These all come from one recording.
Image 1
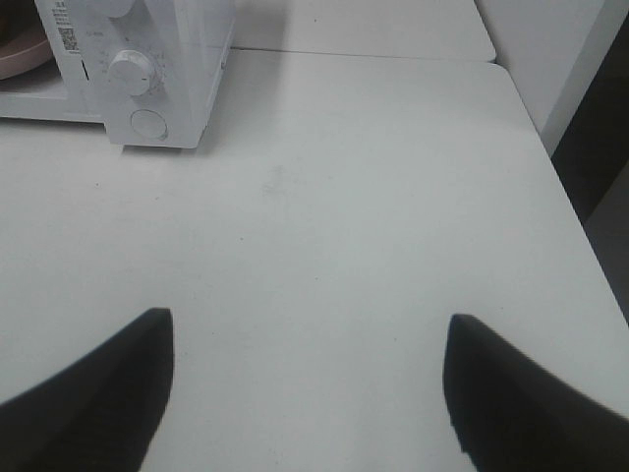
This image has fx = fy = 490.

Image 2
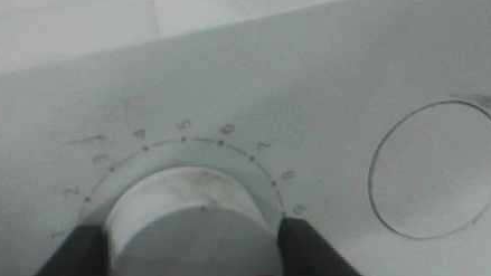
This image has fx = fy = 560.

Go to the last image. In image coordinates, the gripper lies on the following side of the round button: left.
